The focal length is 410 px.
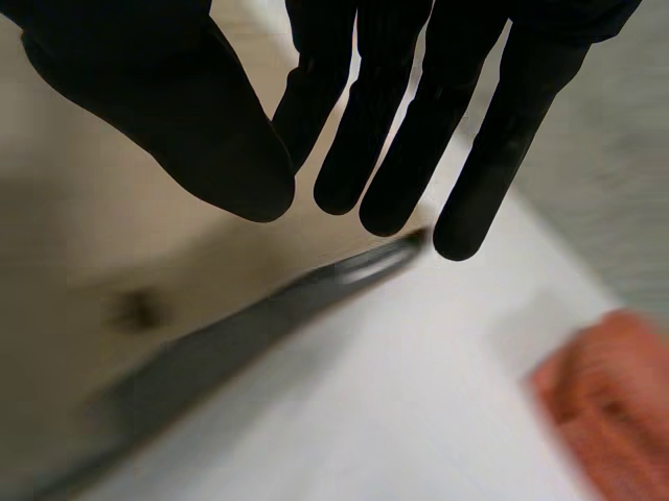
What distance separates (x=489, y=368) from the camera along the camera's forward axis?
32.2 cm

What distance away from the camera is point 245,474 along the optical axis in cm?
17.5

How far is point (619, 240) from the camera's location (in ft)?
2.009

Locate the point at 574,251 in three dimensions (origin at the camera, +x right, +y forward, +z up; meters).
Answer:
(0.386, 0.649, -0.006)

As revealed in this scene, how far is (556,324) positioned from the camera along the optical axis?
1.455 feet

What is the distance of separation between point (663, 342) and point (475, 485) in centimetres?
29.3

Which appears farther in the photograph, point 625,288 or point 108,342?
point 625,288

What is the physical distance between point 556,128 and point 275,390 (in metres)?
0.591

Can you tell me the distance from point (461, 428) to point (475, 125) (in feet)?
1.730

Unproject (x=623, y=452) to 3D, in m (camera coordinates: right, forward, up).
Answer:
(0.208, 0.290, -0.146)

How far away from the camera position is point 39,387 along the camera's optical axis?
6.05 inches

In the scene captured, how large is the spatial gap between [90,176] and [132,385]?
0.116m

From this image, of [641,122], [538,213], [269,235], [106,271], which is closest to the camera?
[106,271]

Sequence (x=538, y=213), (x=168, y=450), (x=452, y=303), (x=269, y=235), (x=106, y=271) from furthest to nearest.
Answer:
(x=538, y=213) → (x=452, y=303) → (x=269, y=235) → (x=106, y=271) → (x=168, y=450)

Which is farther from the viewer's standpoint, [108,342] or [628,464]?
[628,464]

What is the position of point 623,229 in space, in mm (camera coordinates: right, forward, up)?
(433, 604, 27)

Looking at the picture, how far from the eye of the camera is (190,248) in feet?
0.749

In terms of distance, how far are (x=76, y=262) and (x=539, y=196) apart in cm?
64.8

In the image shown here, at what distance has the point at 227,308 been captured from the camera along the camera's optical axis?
220mm

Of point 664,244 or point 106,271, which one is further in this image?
point 664,244

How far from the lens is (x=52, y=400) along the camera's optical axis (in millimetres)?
153

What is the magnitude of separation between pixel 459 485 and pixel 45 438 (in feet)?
0.692

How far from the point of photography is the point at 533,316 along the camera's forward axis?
421mm
